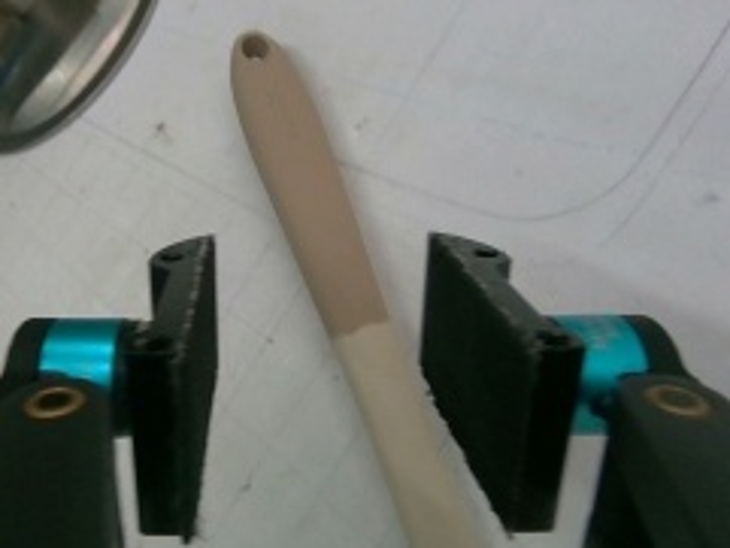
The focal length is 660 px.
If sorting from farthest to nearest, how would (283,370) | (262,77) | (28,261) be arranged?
1. (28,261)
2. (262,77)
3. (283,370)

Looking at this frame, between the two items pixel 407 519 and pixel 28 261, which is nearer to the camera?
pixel 407 519

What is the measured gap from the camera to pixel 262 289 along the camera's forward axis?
0.196 meters

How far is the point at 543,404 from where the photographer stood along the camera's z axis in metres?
0.074

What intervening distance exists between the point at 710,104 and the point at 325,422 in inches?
4.55

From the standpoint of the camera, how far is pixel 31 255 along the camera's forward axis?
25.5 cm

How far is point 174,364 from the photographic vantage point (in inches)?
2.73

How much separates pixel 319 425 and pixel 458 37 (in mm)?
117

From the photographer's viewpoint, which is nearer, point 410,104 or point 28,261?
point 410,104

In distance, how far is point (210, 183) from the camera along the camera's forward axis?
22.1cm

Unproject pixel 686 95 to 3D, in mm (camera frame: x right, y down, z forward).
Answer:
(72, -41, 162)

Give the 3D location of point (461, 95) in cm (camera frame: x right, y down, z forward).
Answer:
(2.6, -5.0, 18.9)

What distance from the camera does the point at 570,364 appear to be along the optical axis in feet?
0.238

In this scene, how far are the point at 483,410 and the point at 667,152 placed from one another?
0.101 metres

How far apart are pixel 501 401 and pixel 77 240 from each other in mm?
210

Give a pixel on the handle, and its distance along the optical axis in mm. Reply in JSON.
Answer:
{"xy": [325, 234], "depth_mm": 180}

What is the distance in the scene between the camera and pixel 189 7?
10.40 inches

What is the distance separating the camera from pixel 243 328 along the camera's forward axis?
194 millimetres
